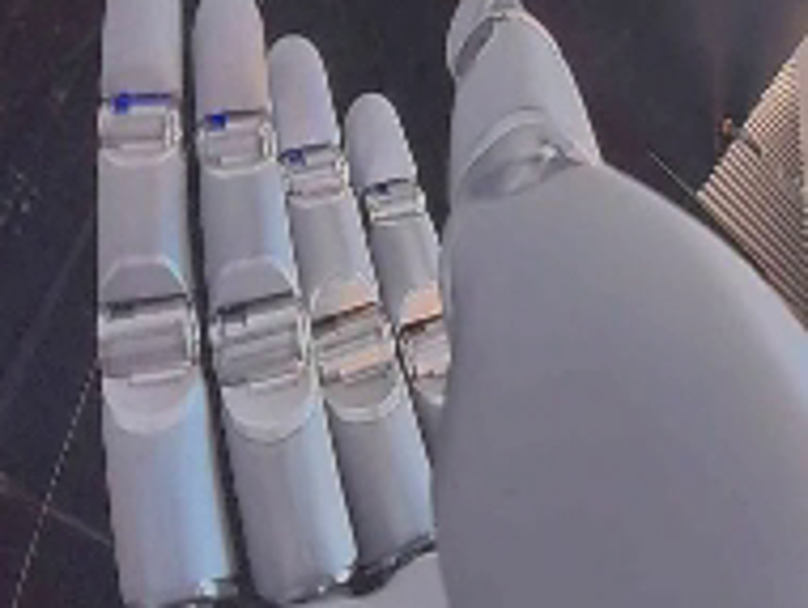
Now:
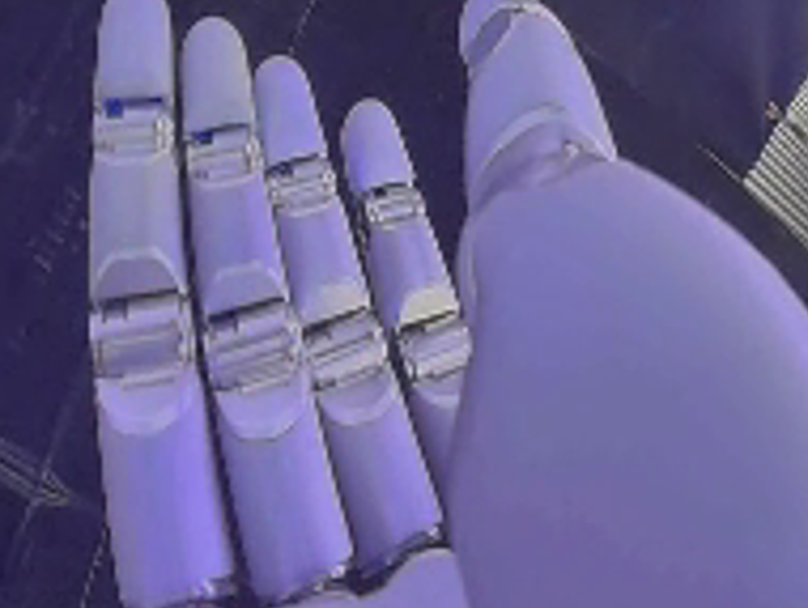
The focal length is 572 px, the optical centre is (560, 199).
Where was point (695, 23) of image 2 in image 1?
[653, 35]
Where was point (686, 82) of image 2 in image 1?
[642, 94]
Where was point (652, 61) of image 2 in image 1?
[609, 71]
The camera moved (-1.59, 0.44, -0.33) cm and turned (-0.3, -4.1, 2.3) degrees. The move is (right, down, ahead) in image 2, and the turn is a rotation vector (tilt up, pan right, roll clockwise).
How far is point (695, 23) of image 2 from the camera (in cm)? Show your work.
Match in image 1: (653, 35)
Lens distortion: too large to triangulate
Depth by eye ≈ 113.5 cm
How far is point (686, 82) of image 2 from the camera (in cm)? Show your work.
Match in image 1: (642, 94)
Lens distortion: too large to triangulate
Depth by eye ≈ 119.9 cm
